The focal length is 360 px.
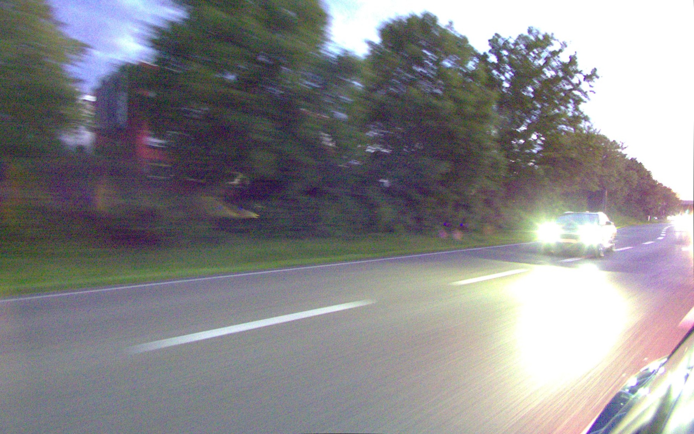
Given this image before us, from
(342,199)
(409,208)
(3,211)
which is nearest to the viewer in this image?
(3,211)

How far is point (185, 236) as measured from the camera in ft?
40.0

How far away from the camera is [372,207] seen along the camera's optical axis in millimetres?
18759

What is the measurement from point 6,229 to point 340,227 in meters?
11.2

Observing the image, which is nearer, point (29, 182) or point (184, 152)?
point (29, 182)

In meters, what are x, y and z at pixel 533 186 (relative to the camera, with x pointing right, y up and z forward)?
(17.80, 2.37, 33.41)

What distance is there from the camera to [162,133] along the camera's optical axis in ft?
47.5

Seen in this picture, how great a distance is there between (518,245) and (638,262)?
5.56 meters

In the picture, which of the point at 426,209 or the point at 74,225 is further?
the point at 426,209

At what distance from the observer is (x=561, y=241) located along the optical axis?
13075 mm

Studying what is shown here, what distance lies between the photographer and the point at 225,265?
1035 centimetres

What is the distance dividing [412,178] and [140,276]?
47.0 feet

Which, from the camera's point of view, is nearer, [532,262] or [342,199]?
[532,262]

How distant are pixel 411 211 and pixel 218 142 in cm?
1103

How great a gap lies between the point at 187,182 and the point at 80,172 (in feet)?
12.8

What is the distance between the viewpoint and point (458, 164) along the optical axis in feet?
66.4

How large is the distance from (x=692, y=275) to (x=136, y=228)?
15543mm

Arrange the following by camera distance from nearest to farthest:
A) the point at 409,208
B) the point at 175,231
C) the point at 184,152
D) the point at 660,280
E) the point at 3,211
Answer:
1. the point at 660,280
2. the point at 3,211
3. the point at 175,231
4. the point at 184,152
5. the point at 409,208

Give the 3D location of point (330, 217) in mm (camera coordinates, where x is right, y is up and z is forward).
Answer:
(-566, -191, 16496)

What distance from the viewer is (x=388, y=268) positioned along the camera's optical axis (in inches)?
374

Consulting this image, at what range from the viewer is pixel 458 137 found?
20.1 meters

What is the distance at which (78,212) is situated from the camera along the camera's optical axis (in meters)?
10.5

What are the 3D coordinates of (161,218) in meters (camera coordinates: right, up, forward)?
(-6.07, -0.17, 12.01)
